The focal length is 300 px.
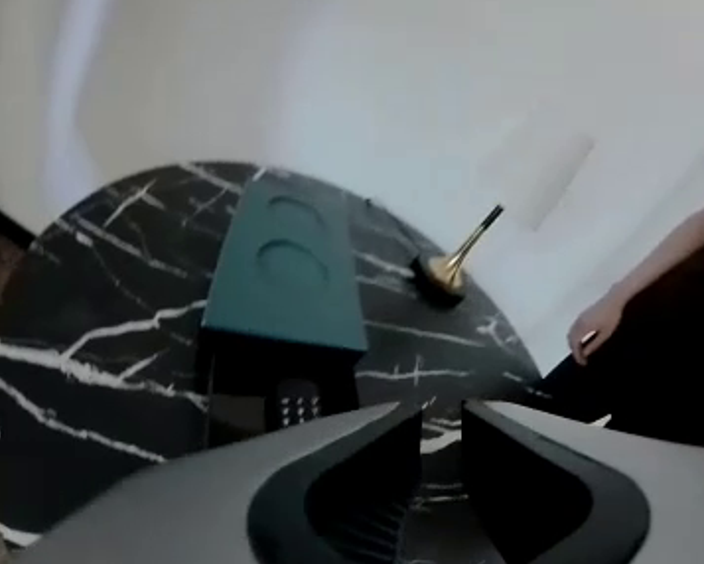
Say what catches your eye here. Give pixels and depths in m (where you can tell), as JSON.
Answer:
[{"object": "black marble table", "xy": [81, 338]}, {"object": "teal container", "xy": [281, 267], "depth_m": 0.321}]

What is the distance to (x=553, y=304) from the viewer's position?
0.857 meters

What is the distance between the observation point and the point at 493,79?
470mm

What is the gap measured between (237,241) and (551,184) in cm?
43.5

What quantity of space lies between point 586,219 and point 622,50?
0.459 meters

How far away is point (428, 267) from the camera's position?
54.8cm

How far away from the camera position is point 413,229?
0.695 m

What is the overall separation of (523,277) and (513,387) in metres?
0.466

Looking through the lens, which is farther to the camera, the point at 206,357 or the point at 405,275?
the point at 405,275

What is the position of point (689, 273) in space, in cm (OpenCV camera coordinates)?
(58.5, 0.1, 31.3)

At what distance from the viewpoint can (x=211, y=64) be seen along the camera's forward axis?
515 mm

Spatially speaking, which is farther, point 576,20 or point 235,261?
point 576,20

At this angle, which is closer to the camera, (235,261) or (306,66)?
(235,261)

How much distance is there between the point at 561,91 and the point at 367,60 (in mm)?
421

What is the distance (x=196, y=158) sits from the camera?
2.132ft

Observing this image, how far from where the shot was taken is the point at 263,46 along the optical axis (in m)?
0.487

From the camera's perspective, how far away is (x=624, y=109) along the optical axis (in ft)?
1.436

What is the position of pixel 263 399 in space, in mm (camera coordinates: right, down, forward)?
(-87, 111, 286)
